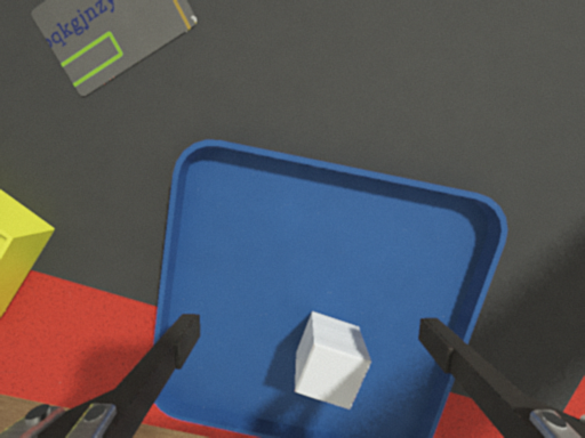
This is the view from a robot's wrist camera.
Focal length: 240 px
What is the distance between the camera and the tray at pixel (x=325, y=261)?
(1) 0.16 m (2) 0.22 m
(1) 0.16 m
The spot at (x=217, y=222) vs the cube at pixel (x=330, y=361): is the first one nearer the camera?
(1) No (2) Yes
(1) No
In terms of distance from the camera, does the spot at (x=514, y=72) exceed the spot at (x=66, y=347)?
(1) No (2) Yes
(1) No
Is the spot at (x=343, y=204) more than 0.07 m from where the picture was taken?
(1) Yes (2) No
(1) Yes
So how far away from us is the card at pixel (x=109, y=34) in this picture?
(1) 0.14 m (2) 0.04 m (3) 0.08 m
(1) 0.14 m
